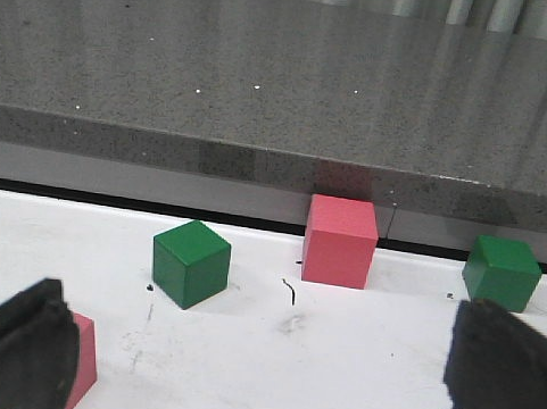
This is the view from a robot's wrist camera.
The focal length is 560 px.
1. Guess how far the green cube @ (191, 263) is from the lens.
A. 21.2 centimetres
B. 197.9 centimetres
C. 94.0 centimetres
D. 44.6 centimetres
D
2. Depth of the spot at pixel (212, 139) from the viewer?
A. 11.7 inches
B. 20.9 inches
B
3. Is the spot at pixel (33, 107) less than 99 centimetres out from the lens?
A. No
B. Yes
B
